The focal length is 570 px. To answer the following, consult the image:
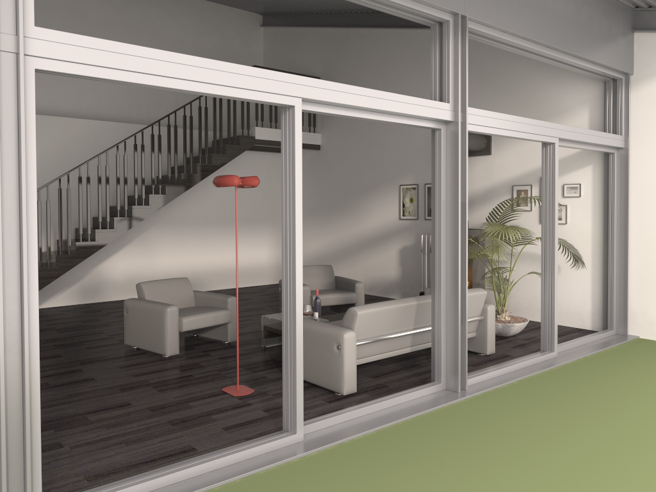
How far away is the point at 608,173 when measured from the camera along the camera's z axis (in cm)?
672

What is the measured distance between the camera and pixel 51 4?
32.1 feet

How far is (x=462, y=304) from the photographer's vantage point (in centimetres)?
468

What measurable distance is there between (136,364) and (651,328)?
18.6 feet

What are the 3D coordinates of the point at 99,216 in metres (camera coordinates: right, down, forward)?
(-3.39, -0.12, 8.42)

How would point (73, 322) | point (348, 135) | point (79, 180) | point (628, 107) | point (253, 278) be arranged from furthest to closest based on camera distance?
point (253, 278) → point (348, 135) → point (79, 180) → point (73, 322) → point (628, 107)

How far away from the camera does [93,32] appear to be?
10.2 metres

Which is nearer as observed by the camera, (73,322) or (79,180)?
(73,322)

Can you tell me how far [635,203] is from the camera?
6645mm

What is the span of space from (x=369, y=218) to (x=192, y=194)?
3.29m

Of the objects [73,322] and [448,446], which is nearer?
[448,446]

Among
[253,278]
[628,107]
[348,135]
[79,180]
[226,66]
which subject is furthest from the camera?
[253,278]

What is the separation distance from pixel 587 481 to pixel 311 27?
32.3 feet

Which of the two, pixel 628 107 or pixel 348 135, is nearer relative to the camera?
pixel 628 107

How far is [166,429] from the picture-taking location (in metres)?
3.91

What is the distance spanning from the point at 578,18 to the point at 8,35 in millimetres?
5259

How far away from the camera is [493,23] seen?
482 centimetres

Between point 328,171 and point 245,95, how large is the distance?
7.59 metres

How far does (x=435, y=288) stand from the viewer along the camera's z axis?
15.4ft

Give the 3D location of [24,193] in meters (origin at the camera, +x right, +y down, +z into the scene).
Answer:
(-1.37, -0.14, 2.55)

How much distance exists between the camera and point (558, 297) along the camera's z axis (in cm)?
739

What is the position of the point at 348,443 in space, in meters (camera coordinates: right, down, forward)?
(0.13, 1.42, 3.66)

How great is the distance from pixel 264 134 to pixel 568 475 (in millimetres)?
8066
